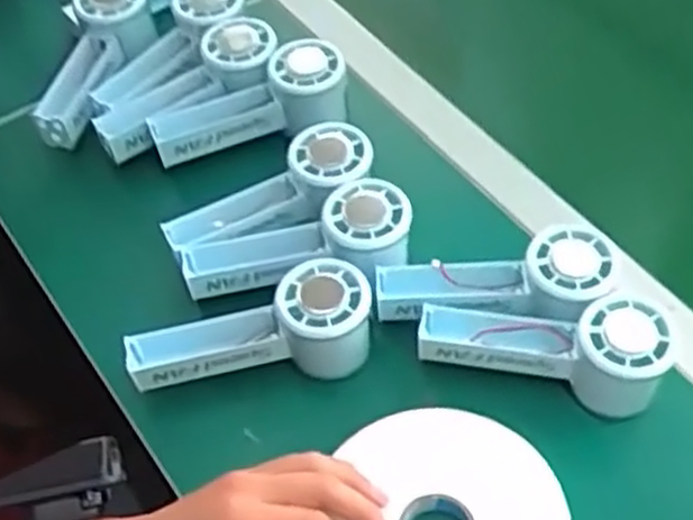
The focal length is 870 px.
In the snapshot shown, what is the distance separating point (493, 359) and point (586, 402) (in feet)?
0.21

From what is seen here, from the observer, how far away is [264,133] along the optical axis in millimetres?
681

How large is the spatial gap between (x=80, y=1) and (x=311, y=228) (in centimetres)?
29.4

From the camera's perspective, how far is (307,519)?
449 mm

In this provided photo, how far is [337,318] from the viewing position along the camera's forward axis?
0.52m

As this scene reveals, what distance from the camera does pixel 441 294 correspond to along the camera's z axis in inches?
21.68

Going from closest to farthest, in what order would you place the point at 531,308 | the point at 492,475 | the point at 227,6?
1. the point at 492,475
2. the point at 531,308
3. the point at 227,6

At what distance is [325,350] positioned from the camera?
20.69 inches

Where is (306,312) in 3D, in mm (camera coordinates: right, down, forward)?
(-24, 32, 523)

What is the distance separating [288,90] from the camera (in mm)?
656

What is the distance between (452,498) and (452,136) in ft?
1.25

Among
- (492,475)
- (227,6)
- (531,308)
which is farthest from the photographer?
(227,6)

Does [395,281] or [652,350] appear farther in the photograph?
[395,281]

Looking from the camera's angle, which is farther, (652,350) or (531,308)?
(531,308)

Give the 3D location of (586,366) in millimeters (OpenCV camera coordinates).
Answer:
(144, 64, 510)

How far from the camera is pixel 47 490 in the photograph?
481 mm

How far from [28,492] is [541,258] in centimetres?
33.0

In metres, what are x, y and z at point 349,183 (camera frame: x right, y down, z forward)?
(0.003, -0.050, 0.581)

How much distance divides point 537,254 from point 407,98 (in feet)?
0.89

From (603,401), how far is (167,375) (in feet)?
0.89

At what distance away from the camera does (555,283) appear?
0.53 m

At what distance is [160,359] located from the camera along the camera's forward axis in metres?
0.54
